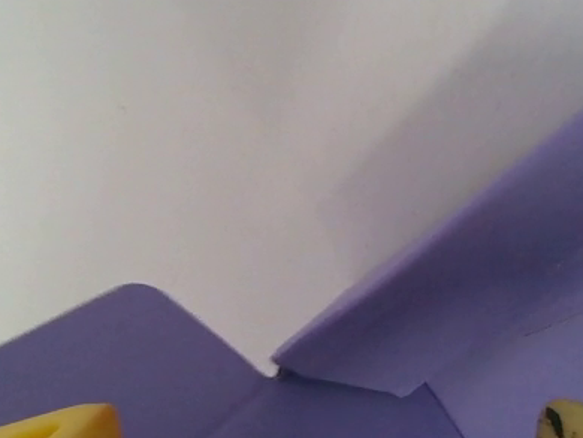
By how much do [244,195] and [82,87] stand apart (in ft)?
0.265

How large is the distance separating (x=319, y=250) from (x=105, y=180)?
96 mm

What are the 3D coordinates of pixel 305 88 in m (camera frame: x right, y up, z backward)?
(0.004, 0.038, -0.169)

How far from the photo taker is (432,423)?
163 millimetres

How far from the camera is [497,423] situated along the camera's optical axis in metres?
0.162

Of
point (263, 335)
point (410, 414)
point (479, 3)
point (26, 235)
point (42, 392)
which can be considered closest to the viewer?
point (42, 392)

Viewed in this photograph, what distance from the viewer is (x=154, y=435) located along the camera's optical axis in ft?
0.387

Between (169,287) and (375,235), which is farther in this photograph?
(169,287)

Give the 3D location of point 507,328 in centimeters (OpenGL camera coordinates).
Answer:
(5.7, -2.9, -15.2)

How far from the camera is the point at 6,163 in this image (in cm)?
26.4

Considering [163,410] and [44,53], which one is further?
[44,53]

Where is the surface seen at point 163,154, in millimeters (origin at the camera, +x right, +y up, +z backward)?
(-45, 23, -208)

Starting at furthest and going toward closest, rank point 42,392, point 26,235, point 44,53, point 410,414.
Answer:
point 26,235 > point 44,53 > point 410,414 > point 42,392

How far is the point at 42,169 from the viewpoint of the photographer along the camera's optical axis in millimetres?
250

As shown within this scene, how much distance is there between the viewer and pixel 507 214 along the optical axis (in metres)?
0.123

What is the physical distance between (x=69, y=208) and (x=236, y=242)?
88mm

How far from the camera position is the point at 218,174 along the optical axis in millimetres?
196

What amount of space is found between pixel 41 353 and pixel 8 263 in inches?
7.22

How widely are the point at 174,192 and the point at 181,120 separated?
0.087 ft

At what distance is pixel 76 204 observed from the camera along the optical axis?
244 mm

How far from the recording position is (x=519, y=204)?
4.80 inches

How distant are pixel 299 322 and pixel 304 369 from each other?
4.7 cm

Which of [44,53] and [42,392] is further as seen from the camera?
[44,53]
